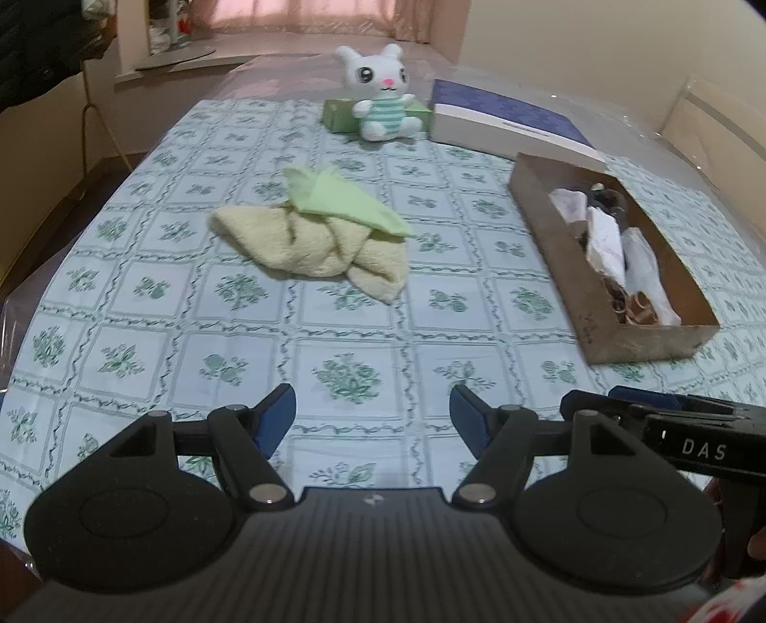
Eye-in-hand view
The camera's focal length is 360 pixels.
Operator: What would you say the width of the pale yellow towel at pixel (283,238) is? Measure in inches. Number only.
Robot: 2.4
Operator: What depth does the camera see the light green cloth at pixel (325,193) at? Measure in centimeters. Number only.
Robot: 33.8
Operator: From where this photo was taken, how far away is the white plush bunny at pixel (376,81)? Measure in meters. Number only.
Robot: 0.496
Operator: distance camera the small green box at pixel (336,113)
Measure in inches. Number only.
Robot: 21.9
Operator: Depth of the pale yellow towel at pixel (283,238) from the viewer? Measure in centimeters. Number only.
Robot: 34.3
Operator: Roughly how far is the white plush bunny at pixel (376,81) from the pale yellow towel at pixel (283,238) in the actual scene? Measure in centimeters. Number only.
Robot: 34.4
